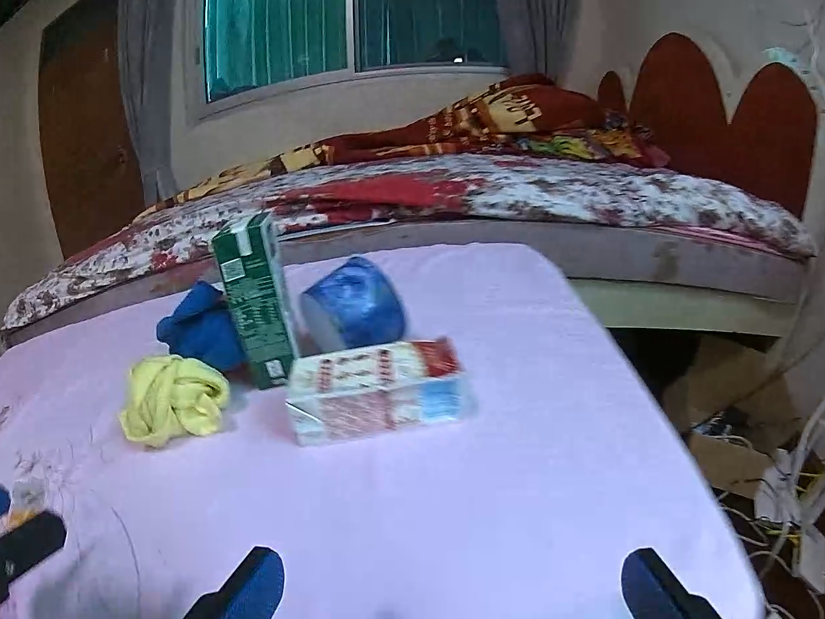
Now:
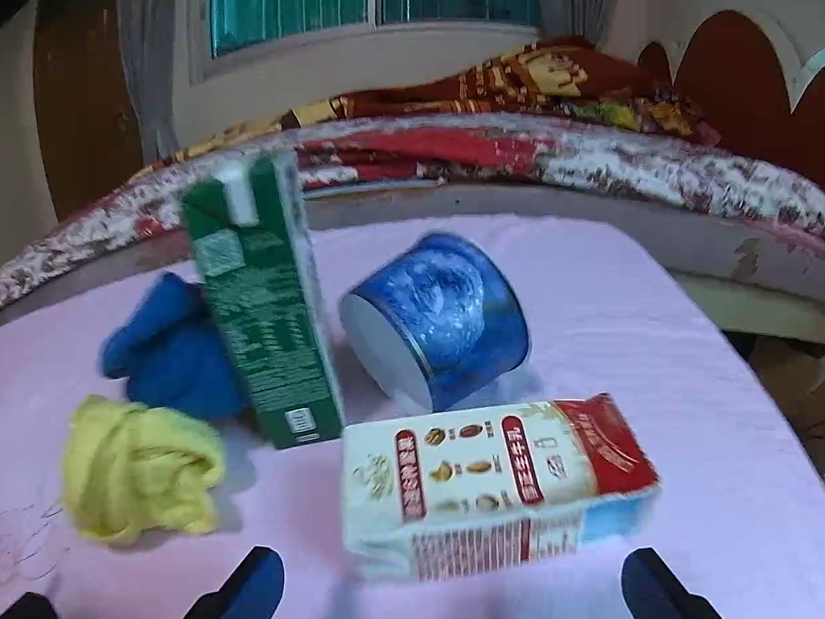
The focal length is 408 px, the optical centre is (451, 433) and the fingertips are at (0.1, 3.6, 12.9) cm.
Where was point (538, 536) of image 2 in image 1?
[396, 411]
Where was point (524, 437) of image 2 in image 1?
[389, 359]
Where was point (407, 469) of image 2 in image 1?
[324, 375]
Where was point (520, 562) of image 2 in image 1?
[389, 429]
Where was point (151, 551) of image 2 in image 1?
[175, 449]
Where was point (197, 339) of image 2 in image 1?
[218, 317]
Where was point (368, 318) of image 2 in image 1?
[311, 305]
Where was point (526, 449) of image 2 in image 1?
[389, 364]
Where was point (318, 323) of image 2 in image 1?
[285, 309]
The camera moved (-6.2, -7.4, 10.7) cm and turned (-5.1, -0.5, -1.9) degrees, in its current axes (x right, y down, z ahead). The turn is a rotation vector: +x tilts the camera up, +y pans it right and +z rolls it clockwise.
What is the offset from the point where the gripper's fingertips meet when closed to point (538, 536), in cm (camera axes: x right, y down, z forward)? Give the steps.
In image 1: (396, 411)
Lens distortion: small
Without the rotation = (396, 411) rotated by (5.1, 0.5, 1.9) degrees = (401, 373)
Parallax in y = 373 - 536 = -163 px
Pixels from centre = 373 - 433 = -60 px
Depth = (focal length * move down - pixels from centre * move ahead) / parallax = (408 * (-7.4) - (-60) * 10.7) / (-163) = (-3019.2 - (-642)) / (-163) = -2377.2 / (-163) = 14.6 cm
Right of the camera = (x - centre x) * depth / focal length = (538 - 451) * 14.6 / 408 = 3.1 cm
Down from the camera = (y - centre y) * depth / focal length = (536 - 433) * 14.6 / 408 = 3.7 cm
From the fingertips = (right, down, depth) - fingertips = (3.1, 3.7, 14.6) - (0.1, 3.6, 12.9) = (3.0, 0.1, 1.7) cm
Is that point where the fingertips would close? no
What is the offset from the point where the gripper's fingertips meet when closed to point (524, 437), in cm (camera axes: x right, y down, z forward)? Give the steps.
In image 1: (389, 359)
Lens distortion: small
Without the rotation = (389, 359) rotated by (5.1, 0.5, 1.9) degrees = (395, 319)
Parallax in x = 395 - 524 = -129 px
Pixels from centre = 395 - 451 = -56 px
Depth = (focal length * move right - pixels from centre * move ahead) / parallax = (408 * (-6.2) - (-56) * 10.7) / (-129) = (-2529.6 - (-599.2)) / (-129) = -1930.4 / (-129) = 15.0 cm
Right of the camera = (x - centre x) * depth / focal length = (524 - 451) * 15.0 / 408 = 2.7 cm
Down from the camera = (y - centre y) * depth / focal length = (437 - 433) * 15.0 / 408 = 0.1 cm
From the fingertips = (right, down, depth) - fingertips = (2.7, 0.1, 15.0) - (0.1, 3.6, 12.9) = (2.6, -3.5, 2.1) cm
Is that point where the fingertips would close? no
